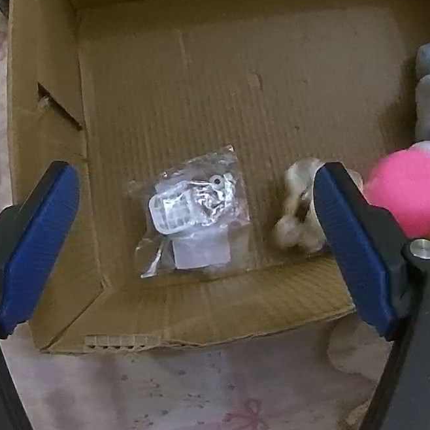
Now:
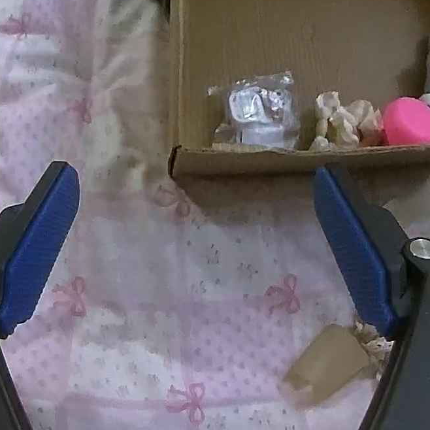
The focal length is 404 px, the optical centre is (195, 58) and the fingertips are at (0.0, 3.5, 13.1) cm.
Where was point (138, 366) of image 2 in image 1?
out of view
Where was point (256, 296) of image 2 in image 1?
[213, 422]
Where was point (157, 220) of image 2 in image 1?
[84, 356]
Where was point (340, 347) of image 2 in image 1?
out of view
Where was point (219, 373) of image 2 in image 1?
out of view
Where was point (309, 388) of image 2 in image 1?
out of view
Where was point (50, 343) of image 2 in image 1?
out of view
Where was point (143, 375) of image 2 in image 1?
out of view
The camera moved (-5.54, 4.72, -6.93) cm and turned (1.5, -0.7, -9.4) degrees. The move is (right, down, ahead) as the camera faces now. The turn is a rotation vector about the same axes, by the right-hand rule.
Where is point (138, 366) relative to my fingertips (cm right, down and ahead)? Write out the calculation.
In image 1: out of view, so can't triangulate
Estimated depth ≈ 17.2 cm
Right of the camera ≈ -3.1 cm
Down from the camera ≈ 16.9 cm
Offset = (right, down, depth) − fingertips = (-3.1, 16.9, 17.2) − (0.0, 3.5, 13.1) = (-3.1, 13.4, 4.1) cm
Would closing now pinch that exact spot? no
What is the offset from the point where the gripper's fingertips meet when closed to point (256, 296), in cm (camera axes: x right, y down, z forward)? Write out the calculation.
In image 1: (213, 422)
Lens distortion: too large to triangulate
Estimated depth ≈ 20.3 cm
Right of the camera ≈ 3.5 cm
Down from the camera ≈ 13.8 cm
Offset = (right, down, depth) − fingertips = (3.5, 13.8, 20.3) − (0.0, 3.5, 13.1) = (3.5, 10.3, 7.2) cm
Would closing now pinch that exact spot? no
